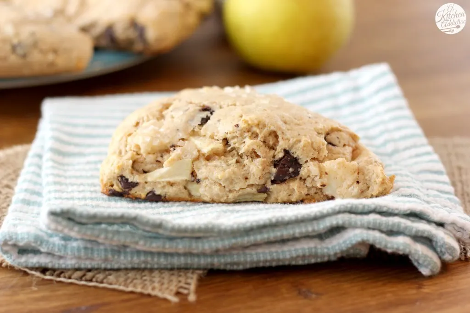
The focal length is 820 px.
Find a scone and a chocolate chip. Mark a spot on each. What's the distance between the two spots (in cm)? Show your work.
Scone: pixel (236, 153), depth ≈ 30.5 cm
Chocolate chip: pixel (286, 168), depth ≈ 30.2 cm
Offset across the image ≈ 1.9 cm
Depth offset = 30.5 - 30.2 = 0.3 cm
Total distance = sqrt(offset across the image^2 + depth offset^2) = sqrt(1.9^2 + 0.3^2) = 1.9 cm
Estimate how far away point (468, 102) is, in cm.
43.6
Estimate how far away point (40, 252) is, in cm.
28.9
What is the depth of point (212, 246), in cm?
27.9
